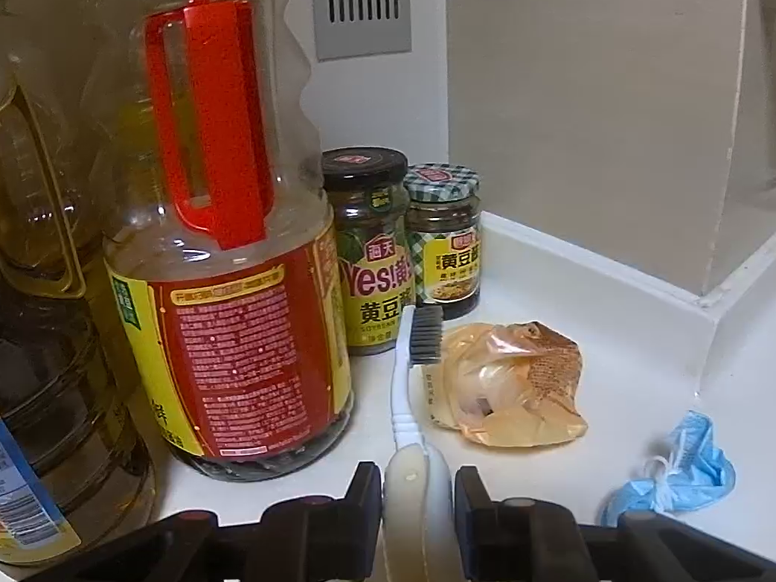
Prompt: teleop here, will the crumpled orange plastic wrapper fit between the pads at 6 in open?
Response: Yes

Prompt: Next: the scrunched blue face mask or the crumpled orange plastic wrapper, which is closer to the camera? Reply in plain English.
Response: Pretty sure it's the scrunched blue face mask.

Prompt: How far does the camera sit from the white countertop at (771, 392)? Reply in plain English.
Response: It's 12.7 in away.

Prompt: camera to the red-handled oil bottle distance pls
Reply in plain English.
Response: 8.0 in, roughly.

